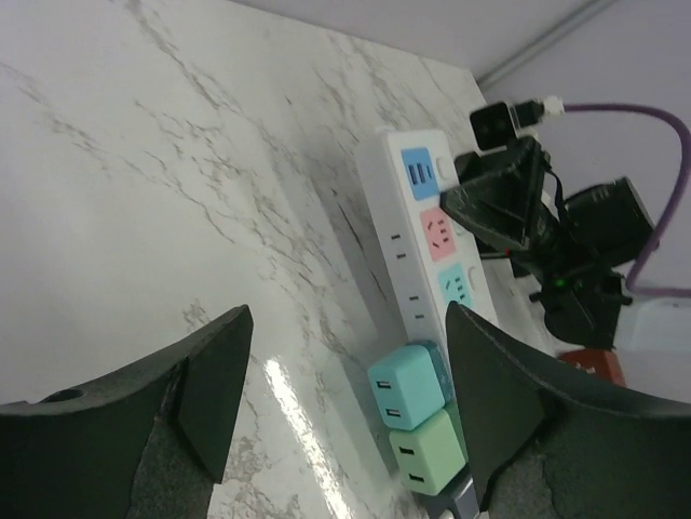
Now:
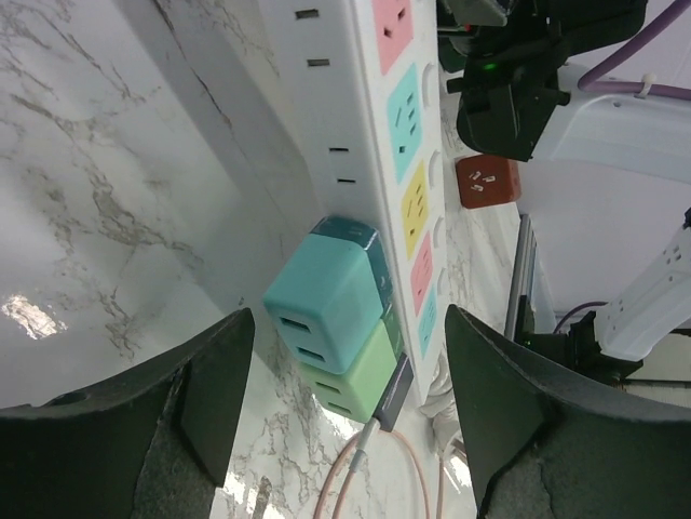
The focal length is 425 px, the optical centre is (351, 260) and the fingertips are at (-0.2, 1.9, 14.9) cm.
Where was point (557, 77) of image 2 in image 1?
[621, 287]
